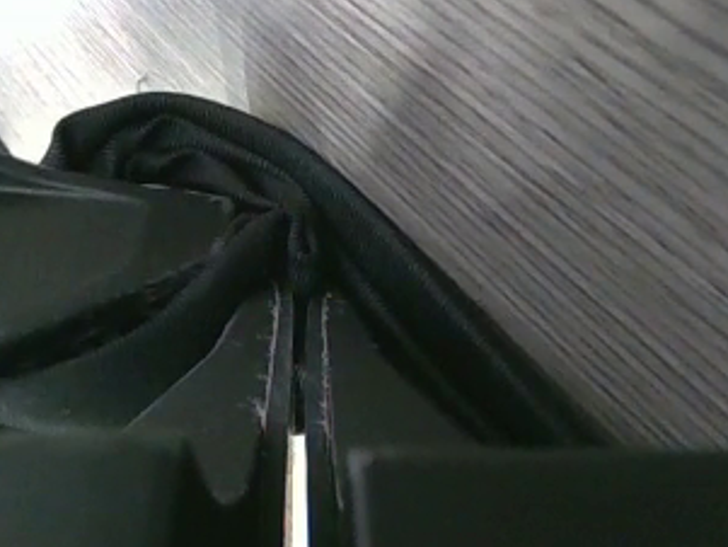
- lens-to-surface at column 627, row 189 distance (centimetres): 8.6
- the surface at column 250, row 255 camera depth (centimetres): 13.4
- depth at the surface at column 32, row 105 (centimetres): 31.8
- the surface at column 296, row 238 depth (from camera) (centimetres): 13.8
